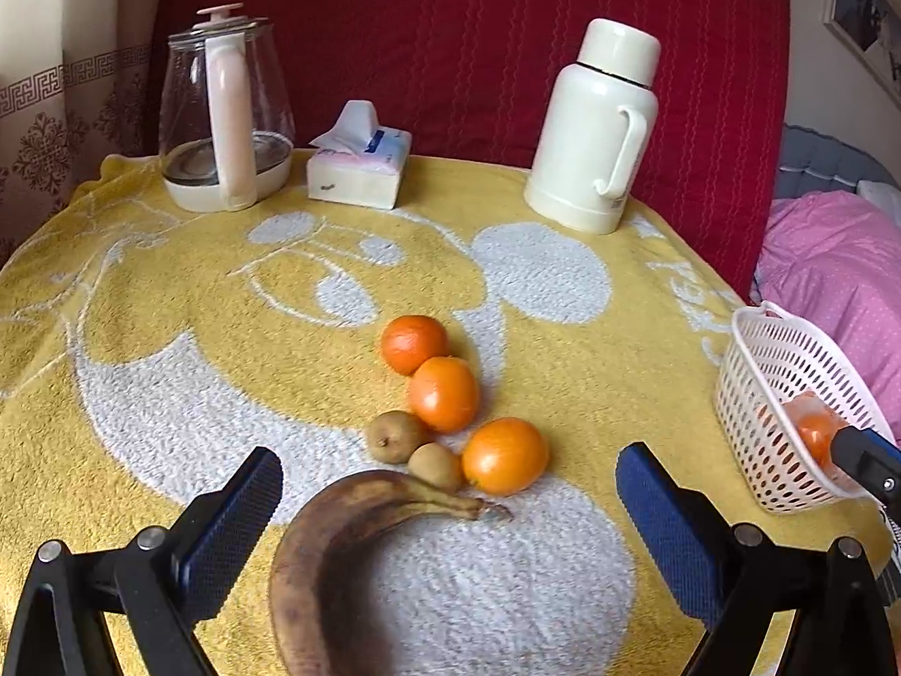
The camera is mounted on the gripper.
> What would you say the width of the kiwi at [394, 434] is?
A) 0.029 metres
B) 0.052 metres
A)
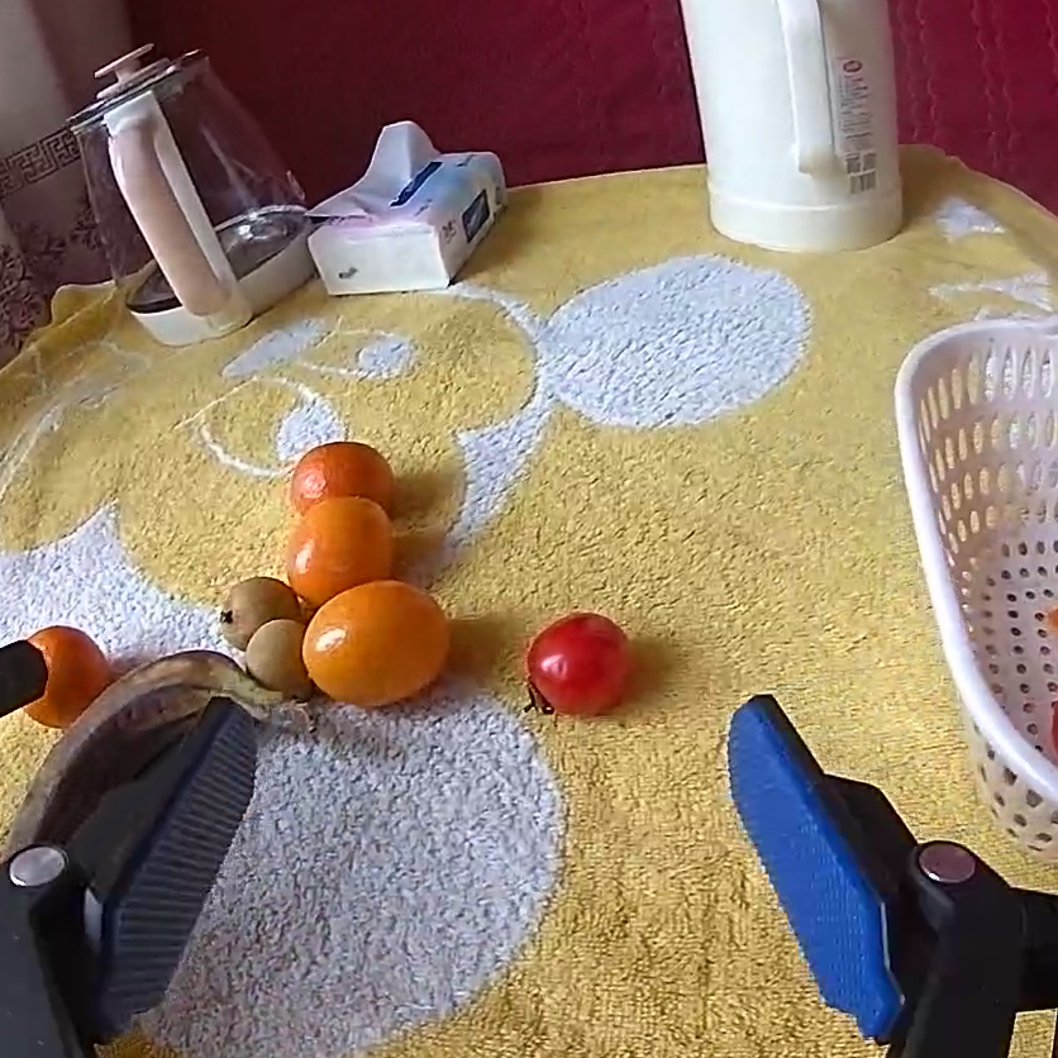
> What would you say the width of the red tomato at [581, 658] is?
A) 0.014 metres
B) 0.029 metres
B)
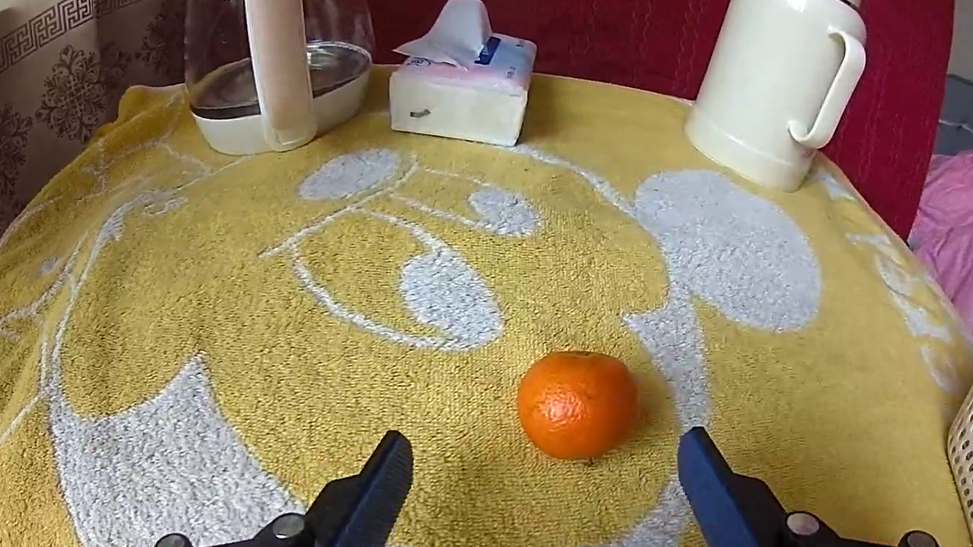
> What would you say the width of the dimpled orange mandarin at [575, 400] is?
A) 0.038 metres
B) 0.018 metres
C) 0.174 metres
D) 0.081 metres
A)
